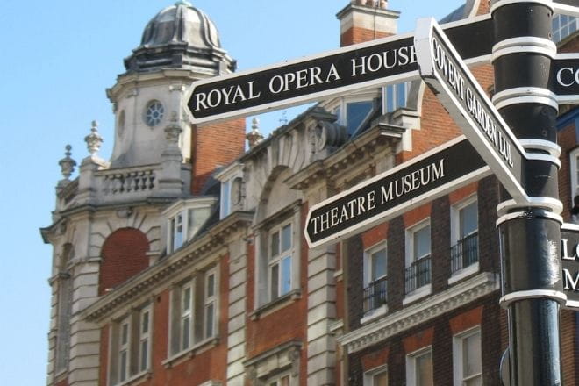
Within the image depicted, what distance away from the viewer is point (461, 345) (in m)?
34.7

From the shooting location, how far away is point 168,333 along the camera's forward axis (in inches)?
2039

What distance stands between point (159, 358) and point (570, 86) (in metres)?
43.8

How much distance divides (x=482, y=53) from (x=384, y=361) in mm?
28527

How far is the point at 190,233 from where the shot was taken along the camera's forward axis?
2064 inches

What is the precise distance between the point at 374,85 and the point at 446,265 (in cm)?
2621

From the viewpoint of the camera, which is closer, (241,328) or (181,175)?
(241,328)

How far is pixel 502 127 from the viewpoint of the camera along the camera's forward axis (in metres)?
8.50

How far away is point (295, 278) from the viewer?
42.9 meters

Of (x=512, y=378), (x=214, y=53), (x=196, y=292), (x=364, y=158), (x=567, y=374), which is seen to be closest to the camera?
(x=512, y=378)

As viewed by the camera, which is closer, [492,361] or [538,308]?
[538,308]

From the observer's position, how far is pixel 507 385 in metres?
8.70

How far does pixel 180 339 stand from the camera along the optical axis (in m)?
51.4

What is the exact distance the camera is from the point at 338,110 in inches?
1733

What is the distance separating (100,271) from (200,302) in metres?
9.71

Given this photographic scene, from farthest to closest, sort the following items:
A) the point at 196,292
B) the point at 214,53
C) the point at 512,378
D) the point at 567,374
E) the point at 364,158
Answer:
the point at 214,53
the point at 196,292
the point at 364,158
the point at 567,374
the point at 512,378

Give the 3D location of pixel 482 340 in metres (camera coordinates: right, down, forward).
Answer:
(3.45, 2.65, 33.54)

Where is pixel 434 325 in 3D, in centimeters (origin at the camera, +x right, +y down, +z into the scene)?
(276, 253, 3558)

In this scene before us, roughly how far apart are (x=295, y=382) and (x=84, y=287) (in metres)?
18.6

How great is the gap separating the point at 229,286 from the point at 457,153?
38275mm

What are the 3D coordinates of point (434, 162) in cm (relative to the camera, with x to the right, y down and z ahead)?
(76, -16, 984)

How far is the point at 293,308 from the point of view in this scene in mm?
42735

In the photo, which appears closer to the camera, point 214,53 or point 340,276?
point 340,276
